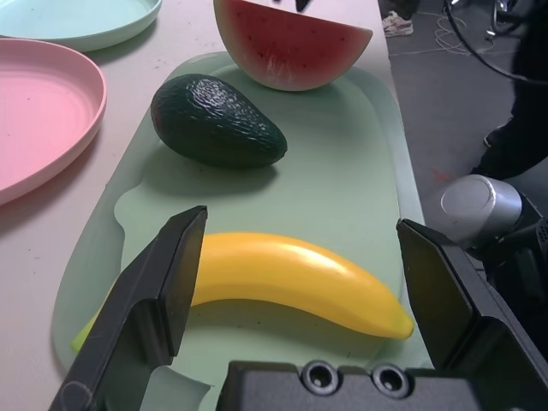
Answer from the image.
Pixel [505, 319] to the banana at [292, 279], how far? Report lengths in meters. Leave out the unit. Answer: 0.100
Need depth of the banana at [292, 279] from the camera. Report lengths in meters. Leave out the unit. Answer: 0.165
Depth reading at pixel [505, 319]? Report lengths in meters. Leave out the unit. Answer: 0.076
